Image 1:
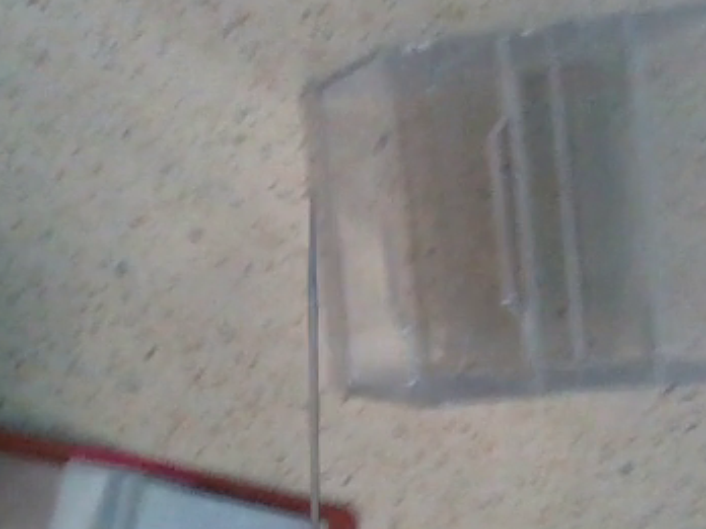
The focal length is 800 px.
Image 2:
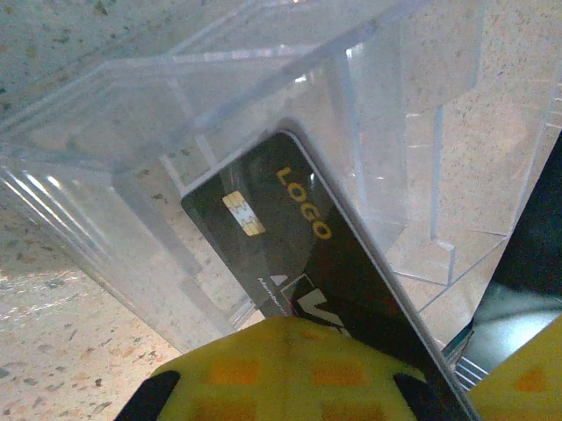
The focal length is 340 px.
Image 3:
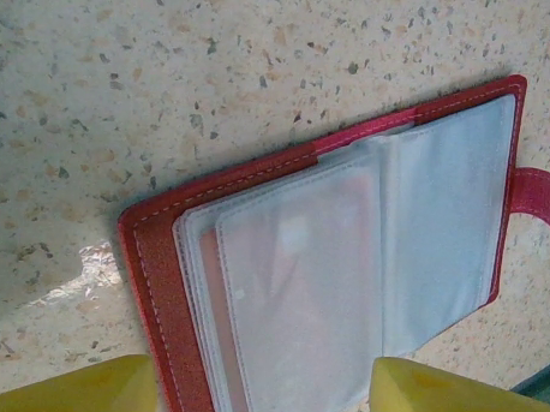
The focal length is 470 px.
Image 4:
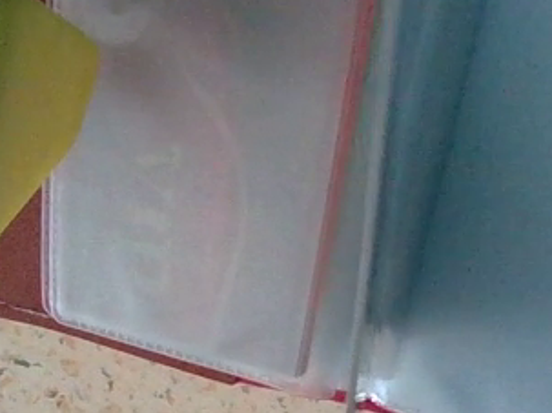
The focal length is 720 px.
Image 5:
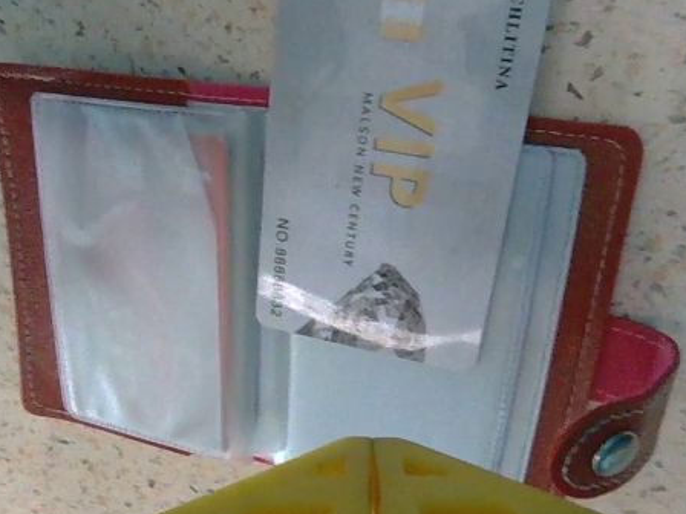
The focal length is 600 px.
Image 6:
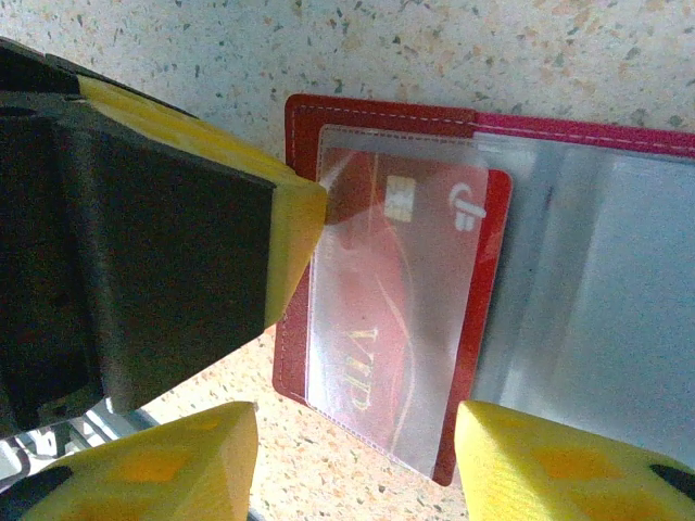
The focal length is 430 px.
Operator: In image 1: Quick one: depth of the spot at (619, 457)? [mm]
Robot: 283
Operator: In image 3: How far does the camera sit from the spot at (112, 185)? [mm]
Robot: 107
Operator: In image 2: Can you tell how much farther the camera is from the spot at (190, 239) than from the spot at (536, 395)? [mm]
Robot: 44
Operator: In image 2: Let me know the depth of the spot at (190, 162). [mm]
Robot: 98
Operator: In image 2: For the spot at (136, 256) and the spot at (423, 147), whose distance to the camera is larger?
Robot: spot at (423, 147)
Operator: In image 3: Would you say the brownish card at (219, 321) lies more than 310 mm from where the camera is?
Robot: no
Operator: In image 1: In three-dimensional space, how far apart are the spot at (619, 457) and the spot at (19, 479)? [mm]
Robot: 206
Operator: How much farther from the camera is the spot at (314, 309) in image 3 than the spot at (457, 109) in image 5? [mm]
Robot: 23
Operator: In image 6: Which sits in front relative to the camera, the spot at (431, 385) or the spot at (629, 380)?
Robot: spot at (629, 380)
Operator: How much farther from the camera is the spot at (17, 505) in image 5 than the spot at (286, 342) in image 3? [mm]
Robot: 74
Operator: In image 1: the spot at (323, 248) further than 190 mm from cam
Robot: yes
